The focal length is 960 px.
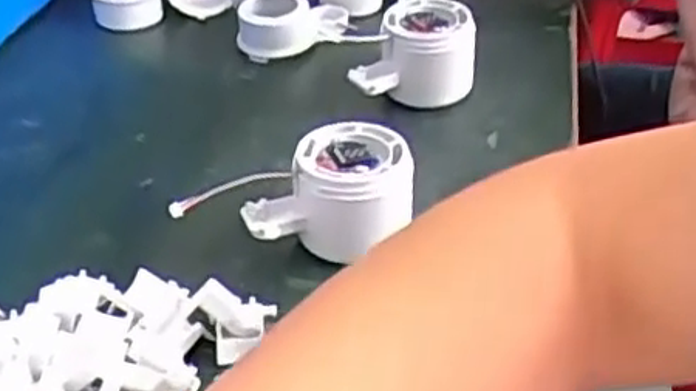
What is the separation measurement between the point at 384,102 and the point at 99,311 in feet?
0.782

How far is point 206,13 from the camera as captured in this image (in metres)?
0.729

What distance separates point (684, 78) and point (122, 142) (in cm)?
54.3

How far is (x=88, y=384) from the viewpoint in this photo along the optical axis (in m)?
0.395

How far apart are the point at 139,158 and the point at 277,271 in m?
0.134

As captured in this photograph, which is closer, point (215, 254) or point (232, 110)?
point (215, 254)

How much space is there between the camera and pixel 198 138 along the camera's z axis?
2.036ft

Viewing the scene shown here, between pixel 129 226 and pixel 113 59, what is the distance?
0.186 metres

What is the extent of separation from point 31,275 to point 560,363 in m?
0.370

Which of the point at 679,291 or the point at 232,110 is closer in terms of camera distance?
the point at 679,291

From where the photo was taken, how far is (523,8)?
2.545 feet

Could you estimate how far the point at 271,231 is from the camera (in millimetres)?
463

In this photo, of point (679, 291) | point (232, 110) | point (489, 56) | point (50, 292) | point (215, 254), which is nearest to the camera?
point (679, 291)

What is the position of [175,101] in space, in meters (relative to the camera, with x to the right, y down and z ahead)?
(-0.119, -0.065, 0.669)

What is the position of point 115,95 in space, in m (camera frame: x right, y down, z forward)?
(-0.157, -0.068, 0.654)

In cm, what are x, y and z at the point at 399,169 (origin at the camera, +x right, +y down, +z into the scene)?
(2.5, -1.3, 46.3)

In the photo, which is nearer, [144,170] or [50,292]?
[50,292]

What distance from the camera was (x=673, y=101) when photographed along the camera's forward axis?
0.884 metres

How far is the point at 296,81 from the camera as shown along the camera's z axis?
637 millimetres

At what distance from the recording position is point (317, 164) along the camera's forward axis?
459 millimetres

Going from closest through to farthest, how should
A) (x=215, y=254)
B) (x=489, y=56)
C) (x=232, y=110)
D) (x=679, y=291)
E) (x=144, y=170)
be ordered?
1. (x=679, y=291)
2. (x=215, y=254)
3. (x=144, y=170)
4. (x=232, y=110)
5. (x=489, y=56)

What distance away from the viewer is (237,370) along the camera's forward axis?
0.293 metres

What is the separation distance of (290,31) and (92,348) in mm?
317
